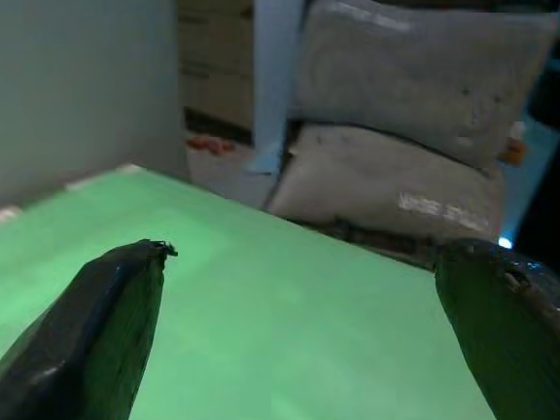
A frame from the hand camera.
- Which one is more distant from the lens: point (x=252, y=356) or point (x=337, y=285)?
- Point (x=337, y=285) is the farther one.
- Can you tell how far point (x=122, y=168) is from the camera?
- It's about 63.0 cm away.
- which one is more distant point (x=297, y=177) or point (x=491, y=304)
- It would be point (x=297, y=177).
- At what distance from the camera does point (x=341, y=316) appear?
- Its depth is about 37.6 cm.
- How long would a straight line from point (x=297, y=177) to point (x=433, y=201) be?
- Around 24.9 cm, point to point.
